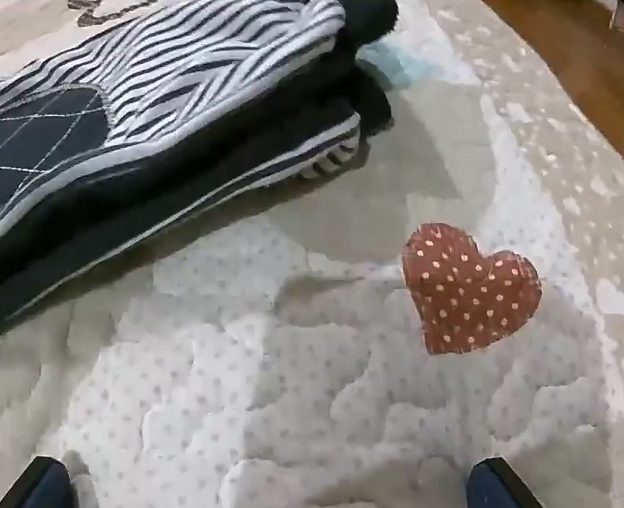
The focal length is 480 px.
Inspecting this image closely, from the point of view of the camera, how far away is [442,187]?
0.509ft

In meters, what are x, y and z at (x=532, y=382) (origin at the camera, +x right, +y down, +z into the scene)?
(0.058, 0.031, 0.111)

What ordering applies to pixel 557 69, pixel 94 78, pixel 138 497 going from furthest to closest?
pixel 557 69, pixel 94 78, pixel 138 497

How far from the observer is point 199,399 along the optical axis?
0.345 feet

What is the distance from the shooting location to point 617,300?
5.18 inches

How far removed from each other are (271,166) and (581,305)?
100 millimetres

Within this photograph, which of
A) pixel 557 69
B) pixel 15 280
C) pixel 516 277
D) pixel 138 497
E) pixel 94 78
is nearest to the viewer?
pixel 138 497

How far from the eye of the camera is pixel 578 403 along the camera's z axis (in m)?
0.11

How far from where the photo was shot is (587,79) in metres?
1.40

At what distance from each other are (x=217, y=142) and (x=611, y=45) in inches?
90.37

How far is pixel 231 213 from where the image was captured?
0.14 meters

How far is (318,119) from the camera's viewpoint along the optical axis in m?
0.14

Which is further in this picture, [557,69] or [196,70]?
[557,69]

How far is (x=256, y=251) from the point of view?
0.442ft

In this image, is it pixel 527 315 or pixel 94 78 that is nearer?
pixel 527 315

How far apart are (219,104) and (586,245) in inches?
4.92

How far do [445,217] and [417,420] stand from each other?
6.7cm

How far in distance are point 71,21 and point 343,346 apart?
0.30m

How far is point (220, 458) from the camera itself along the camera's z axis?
9.6 cm

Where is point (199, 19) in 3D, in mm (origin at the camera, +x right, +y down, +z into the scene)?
(-39, -88, 158)

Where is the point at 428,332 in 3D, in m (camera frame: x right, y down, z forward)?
(0.030, 0.019, 0.120)

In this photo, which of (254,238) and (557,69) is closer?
(254,238)

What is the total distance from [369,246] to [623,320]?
0.09m
